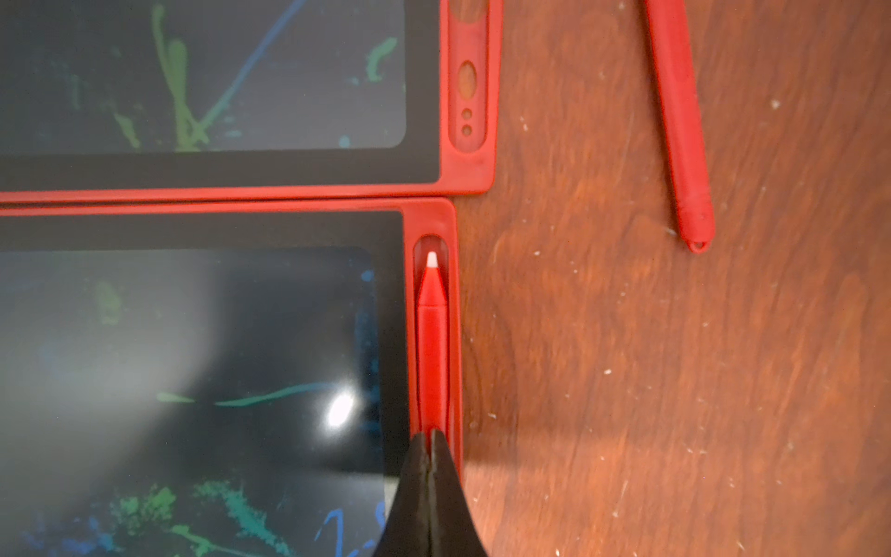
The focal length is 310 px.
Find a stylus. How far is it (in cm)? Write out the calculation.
Position in the image: (433, 347)
Edge pixels: (430, 252), (434, 428)
Size in the image = sqrt((434 - 430)**2 + (428 - 252)**2) = 176 px
Physical size ~ 4.9 cm
Depth = focal length * physical size / size in the image = 310 * 4.9 / 176 = 8.6 cm
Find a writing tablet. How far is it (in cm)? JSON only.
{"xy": [193, 338], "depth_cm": 9.5}
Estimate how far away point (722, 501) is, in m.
0.102
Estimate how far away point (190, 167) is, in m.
0.088
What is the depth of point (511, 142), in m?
0.087
